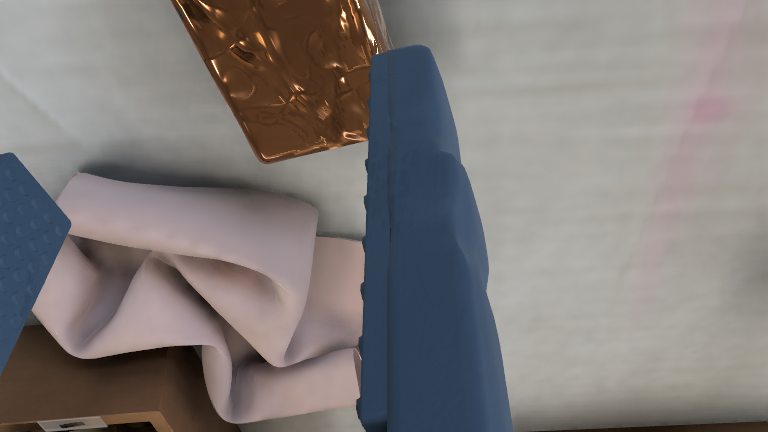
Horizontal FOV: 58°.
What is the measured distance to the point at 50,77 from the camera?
9.38 inches

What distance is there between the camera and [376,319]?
8.2cm

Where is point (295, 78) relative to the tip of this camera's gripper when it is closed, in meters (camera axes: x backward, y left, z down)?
(-0.066, 0.026, -0.018)

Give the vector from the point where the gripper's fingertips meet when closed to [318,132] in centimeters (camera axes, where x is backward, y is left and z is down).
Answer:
(-7.9, 2.0, -0.4)

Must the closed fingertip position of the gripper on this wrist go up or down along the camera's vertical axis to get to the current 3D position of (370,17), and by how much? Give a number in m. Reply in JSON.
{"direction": "up", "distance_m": 0.033}

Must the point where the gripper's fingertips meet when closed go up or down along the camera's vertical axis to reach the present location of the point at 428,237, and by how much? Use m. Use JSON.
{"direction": "down", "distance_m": 0.025}

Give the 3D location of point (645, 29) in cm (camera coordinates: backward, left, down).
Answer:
(-22.5, -8.4, -6.0)

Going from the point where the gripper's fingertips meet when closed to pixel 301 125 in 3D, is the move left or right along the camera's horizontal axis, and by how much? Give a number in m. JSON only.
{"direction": "left", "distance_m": 0.025}

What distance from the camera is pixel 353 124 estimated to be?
0.21m

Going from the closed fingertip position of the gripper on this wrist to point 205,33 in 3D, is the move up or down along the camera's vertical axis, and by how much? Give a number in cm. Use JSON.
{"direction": "up", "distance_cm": 2.8}

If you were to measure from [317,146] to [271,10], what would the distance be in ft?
0.15

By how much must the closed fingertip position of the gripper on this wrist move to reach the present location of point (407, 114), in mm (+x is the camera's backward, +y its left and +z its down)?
(24, -4, 6)

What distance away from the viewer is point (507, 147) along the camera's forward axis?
258 millimetres

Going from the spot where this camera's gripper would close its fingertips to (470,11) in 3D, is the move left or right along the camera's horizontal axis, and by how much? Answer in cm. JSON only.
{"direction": "right", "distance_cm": 2.7}

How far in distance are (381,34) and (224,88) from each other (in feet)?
0.16

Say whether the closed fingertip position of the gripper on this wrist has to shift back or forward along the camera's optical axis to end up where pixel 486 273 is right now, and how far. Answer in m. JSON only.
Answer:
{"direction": "back", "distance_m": 0.033}

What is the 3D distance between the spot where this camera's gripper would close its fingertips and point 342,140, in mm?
83

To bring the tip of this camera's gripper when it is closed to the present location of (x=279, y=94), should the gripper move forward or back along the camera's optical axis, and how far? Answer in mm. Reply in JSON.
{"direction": "forward", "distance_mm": 69}

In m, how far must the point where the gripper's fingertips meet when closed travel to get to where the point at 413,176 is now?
0.04

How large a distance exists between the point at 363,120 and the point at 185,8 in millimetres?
59
